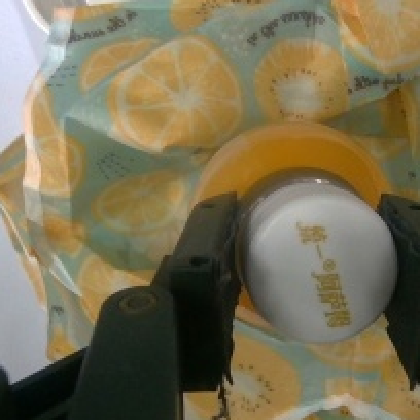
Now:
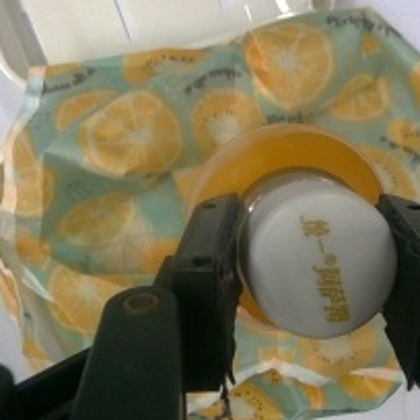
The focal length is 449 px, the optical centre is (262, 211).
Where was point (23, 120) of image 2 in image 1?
[44, 76]
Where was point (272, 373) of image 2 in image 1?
[343, 411]
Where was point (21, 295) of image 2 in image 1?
[47, 287]
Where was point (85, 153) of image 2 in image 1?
[114, 120]
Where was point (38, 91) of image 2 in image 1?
[63, 39]
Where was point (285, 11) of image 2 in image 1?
out of view
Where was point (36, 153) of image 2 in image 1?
[55, 118]
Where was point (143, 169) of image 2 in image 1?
[188, 143]
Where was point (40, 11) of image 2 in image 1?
out of view
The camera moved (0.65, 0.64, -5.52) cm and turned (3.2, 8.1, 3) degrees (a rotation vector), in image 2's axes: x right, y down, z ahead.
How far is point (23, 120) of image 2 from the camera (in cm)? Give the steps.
Match in image 1: (44, 76)
Lens distortion: small
Corrected for the turn = (44, 76) rotated by (-3.2, -8.1, -3) degrees = (-43, 107)
Shift in x = -43 − 23 = -66 px
Pixels from centre = -43 − 262 = -305 px
Depth = (focal length × move right − pixels from centre × move ahead) ÷ shift = (449 × 0.65 − (-305) × (-5.52)) ÷ (-66) = (291.85 − 1683.6) ÷ (-66) = -1391.75 ÷ (-66) = 21.1 cm
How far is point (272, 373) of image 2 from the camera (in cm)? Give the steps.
Match in image 1: (343, 411)
Lens distortion: small
Corrected for the turn = (343, 411) rotated by (-3.2, -8.1, -3) degrees = (291, 435)
Shift in y = 435 − 373 = 62 px
Pixels from centre = 435 − 211 = 224 px
Depth = (focal length × move down − pixels from centre × move ahead) ÷ shift = (449 × 0.64 − 224 × (-5.52)) ÷ 62 = (287.36 − (-1236.48)) ÷ 62 = 1523.84 ÷ 62 = 24.6 cm
